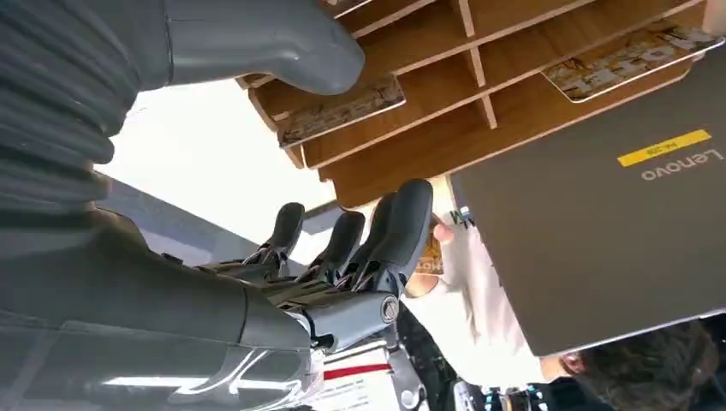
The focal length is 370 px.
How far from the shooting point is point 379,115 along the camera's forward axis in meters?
0.202

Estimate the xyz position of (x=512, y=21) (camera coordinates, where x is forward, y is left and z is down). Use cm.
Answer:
(16.7, -6.8, -8.5)

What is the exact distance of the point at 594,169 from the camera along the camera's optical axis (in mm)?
353

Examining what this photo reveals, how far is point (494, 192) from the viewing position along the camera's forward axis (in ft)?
1.252

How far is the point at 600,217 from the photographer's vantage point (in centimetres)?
32.2

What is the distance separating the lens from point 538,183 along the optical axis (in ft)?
1.205

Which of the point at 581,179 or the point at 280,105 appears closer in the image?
the point at 280,105

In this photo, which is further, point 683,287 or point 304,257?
point 304,257

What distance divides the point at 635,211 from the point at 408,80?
0.246 metres

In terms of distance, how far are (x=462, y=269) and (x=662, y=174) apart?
595 millimetres

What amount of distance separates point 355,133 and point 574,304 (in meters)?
0.221

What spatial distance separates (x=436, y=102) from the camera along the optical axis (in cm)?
19.3

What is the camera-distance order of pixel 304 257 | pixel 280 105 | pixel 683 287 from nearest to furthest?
pixel 280 105 < pixel 683 287 < pixel 304 257

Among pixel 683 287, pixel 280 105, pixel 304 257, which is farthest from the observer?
pixel 304 257

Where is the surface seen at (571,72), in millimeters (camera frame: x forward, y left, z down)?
(171, -97, -63)

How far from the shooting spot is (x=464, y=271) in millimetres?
890

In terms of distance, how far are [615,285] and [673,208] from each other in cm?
8.8

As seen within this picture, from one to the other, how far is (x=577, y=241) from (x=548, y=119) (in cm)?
16.4

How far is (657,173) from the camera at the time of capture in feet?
1.070

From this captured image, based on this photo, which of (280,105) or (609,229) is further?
(609,229)

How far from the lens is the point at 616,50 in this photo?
169 mm

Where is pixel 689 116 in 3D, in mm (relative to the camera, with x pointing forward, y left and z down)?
(350, -311, -88)

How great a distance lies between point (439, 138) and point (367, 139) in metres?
0.046
